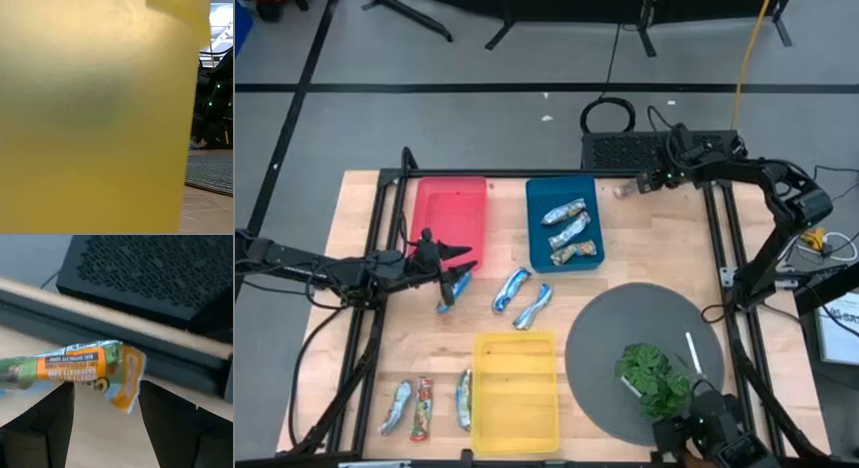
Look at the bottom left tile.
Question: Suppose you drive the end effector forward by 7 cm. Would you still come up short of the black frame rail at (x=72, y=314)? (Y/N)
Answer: N

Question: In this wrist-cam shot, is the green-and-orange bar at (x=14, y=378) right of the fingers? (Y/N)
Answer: N

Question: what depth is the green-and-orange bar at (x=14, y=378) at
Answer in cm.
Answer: It's 9.9 cm away.

